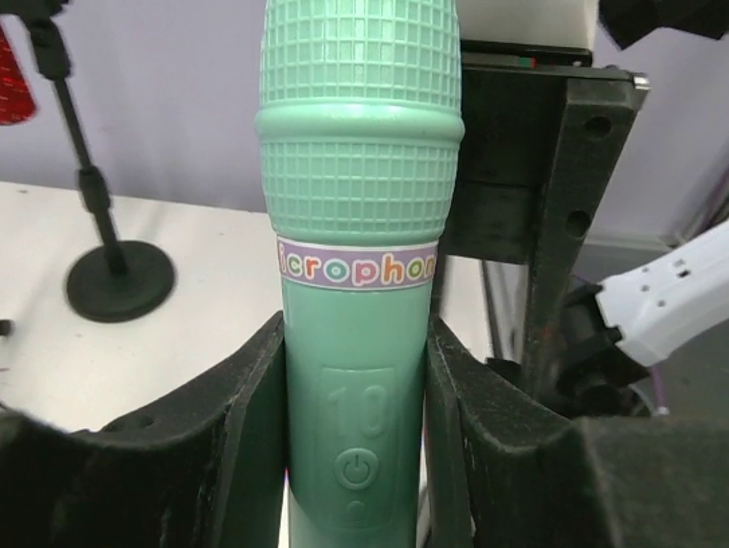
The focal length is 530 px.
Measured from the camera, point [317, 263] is 10.7 centimetres away.
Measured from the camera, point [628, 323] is 39.3 centimetres away.
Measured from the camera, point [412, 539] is 13.2 centimetres away.
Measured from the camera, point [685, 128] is 61.2 centimetres away.
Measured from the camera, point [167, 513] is 5.8 centimetres away.
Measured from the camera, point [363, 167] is 9.9 centimetres away.
